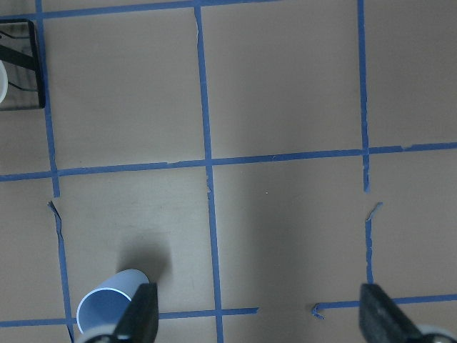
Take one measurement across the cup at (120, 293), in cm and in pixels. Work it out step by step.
True size ≈ 11.6 cm
Endpoints: (78, 326), (145, 275)
Size in pixels = √((145 − 78)² + (326 − 275)²) = 84 px
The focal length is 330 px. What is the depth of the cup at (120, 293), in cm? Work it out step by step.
Depth = focal length × true size ÷ size in pixels = 330 × 11.6 ÷ 84 = 45.6 cm
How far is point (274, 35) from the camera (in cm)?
49.7
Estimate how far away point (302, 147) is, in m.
0.507
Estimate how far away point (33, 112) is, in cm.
50.9
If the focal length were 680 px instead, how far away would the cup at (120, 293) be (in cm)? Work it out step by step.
Depth = focal length × true size ÷ size in pixels = 680 × 11.6 ÷ 84 = 93.9 cm
